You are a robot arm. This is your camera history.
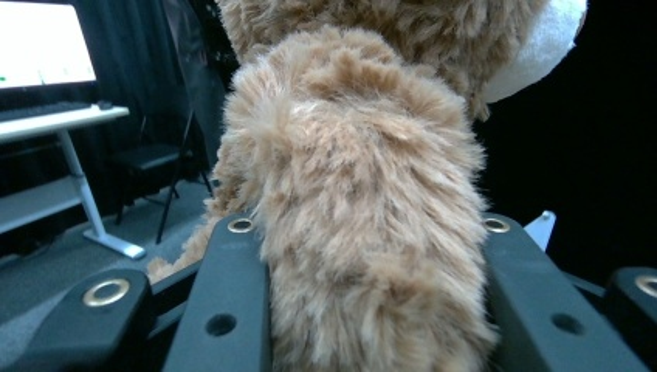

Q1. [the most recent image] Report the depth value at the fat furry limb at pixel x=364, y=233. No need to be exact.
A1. 6cm

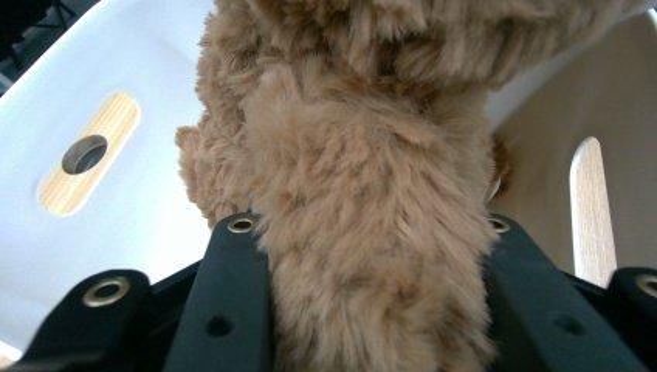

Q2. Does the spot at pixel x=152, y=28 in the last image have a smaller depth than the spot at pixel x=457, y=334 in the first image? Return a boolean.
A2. false

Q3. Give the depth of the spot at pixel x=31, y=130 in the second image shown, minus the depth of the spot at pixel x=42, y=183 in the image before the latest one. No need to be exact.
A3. -152cm

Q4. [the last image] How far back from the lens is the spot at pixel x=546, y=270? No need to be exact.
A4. 7cm

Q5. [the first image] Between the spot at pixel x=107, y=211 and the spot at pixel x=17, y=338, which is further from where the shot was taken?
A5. the spot at pixel x=107, y=211

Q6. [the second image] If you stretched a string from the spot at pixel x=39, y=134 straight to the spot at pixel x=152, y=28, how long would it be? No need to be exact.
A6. 10cm

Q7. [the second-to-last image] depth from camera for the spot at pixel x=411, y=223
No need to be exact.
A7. 6cm

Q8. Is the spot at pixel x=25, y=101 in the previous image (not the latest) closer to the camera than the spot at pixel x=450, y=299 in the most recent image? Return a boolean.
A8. false

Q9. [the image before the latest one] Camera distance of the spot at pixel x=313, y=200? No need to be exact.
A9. 7cm

